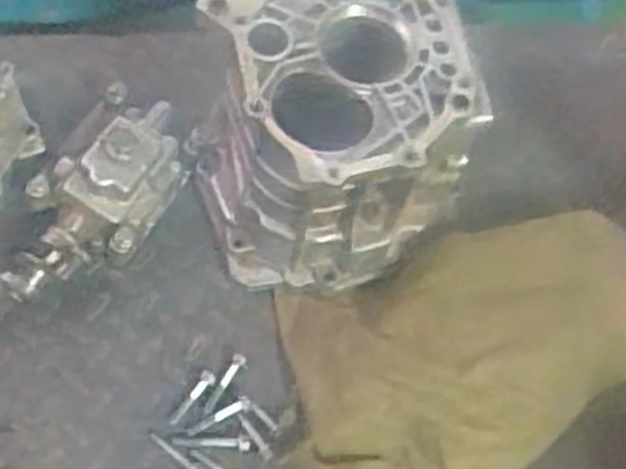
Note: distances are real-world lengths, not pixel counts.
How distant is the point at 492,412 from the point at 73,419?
0.998 feet

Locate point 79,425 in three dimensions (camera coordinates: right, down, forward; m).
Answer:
(-0.173, 0.141, 0.642)

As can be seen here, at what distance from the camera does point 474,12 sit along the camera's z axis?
841 millimetres

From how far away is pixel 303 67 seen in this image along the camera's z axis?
597 millimetres

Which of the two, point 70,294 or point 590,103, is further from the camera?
point 590,103

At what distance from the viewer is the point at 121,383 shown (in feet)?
2.157

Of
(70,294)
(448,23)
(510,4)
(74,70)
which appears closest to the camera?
(448,23)

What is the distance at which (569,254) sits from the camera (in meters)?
0.656

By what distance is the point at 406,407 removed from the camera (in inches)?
24.98

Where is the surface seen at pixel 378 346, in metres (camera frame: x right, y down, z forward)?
(0.048, 0.083, 0.657)

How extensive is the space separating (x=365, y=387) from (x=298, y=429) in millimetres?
57

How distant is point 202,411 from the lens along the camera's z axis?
65.2cm

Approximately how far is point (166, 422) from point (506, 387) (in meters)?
0.247

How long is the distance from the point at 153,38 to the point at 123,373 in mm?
309

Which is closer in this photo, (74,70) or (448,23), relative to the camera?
(448,23)

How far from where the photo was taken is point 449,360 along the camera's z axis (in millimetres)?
640

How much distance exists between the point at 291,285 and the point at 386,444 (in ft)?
0.463

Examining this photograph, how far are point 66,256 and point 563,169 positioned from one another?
42.7 cm

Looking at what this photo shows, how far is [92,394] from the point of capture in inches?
25.66

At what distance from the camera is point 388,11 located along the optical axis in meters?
0.616

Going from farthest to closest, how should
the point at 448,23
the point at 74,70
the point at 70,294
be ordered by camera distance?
the point at 74,70 → the point at 70,294 → the point at 448,23

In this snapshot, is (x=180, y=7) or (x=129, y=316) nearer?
(x=129, y=316)

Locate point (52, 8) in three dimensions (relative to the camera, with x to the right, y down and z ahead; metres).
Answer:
(-0.240, -0.208, 0.790)
